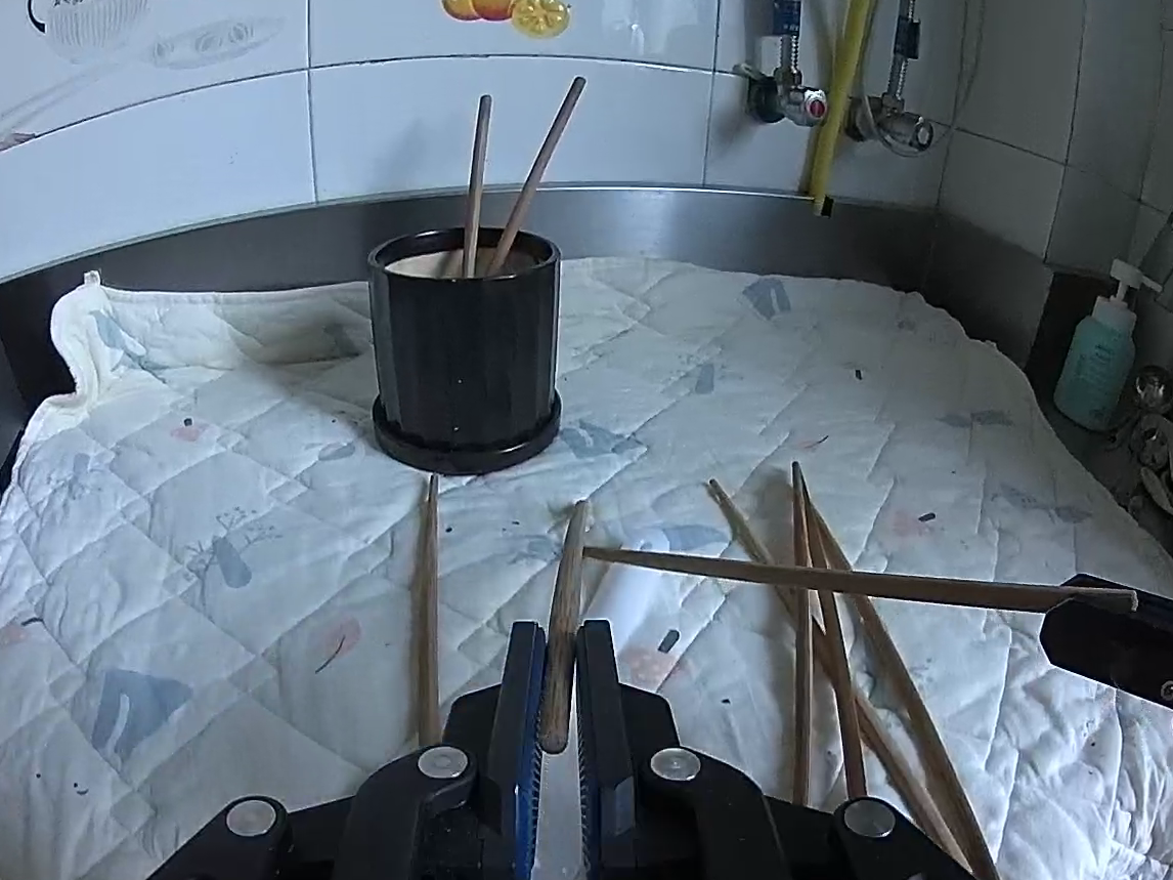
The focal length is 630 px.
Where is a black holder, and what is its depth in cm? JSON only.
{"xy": [467, 357], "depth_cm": 30.3}
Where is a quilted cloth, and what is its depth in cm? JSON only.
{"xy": [770, 377], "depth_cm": 43.9}
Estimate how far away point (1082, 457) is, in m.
0.403
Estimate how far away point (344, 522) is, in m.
0.297
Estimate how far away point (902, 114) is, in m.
0.447
